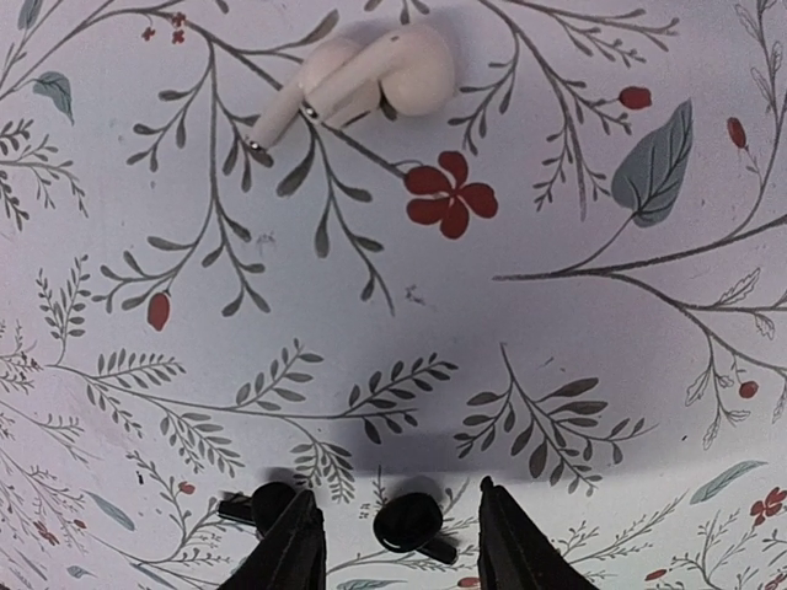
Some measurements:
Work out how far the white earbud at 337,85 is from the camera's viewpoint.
Relative to the camera, the white earbud at 337,85 sits at a depth of 6.6 cm.
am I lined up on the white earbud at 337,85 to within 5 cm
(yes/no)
No
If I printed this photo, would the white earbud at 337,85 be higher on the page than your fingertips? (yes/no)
Yes.
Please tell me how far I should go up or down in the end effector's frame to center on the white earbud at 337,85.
The up/down move of the end effector in its own frame that lines it up with the white earbud at 337,85 is 9.1 cm up.
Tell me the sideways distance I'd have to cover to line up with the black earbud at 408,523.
Seen from the wrist camera, the black earbud at 408,523 is offset from the fingertips by 0.2 cm to the right.
